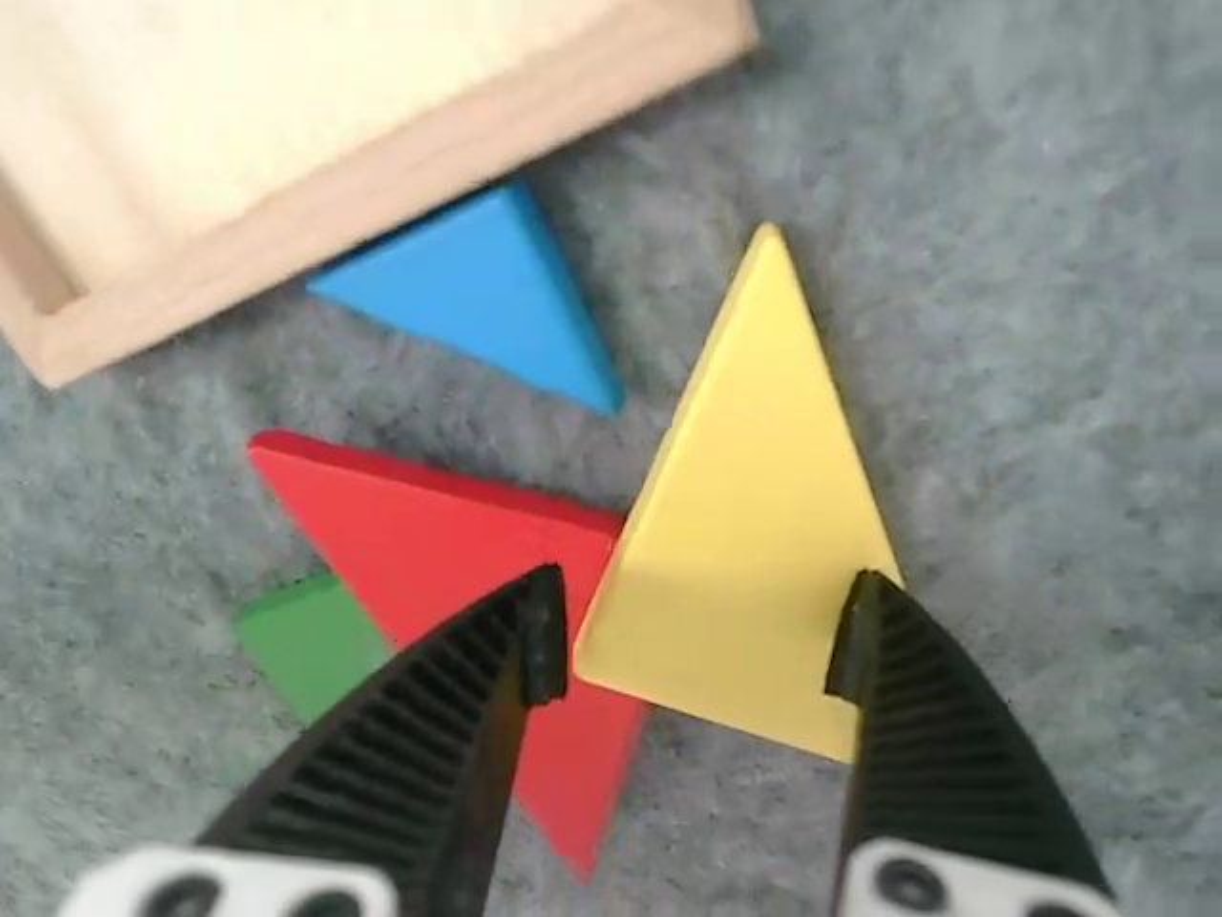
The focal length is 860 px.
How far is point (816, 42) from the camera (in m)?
0.093
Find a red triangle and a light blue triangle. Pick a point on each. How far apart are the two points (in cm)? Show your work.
Red triangle: at (422, 539), depth ≈ 12.9 cm
Light blue triangle: at (472, 277), depth ≈ 10.7 cm
Gap across the image ≈ 3.6 cm
Depth gap = 12.9 - 10.7 = 2.2 cm
Distance = √(gap across the image² + depth gap²) = √(3.6² + 2.2²) = 4.2 cm
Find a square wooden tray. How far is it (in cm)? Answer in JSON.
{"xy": [201, 148], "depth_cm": 11.1}
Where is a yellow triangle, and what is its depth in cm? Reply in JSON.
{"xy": [753, 530], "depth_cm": 11.5}
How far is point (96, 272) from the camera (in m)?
0.125
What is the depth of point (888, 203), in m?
0.098
